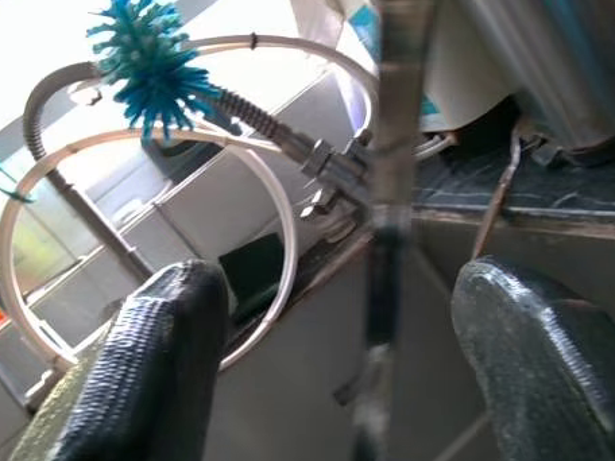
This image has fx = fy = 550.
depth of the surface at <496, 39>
Around 0.299 m.

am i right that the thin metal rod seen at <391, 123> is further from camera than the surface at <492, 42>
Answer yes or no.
No.

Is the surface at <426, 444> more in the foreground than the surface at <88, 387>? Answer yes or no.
No.

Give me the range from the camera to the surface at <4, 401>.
Around 0.471 m.

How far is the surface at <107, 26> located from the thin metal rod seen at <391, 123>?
Around 0.291 m.

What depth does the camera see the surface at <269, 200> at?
Around 0.516 m.

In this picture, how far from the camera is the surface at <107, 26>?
Around 0.316 m.

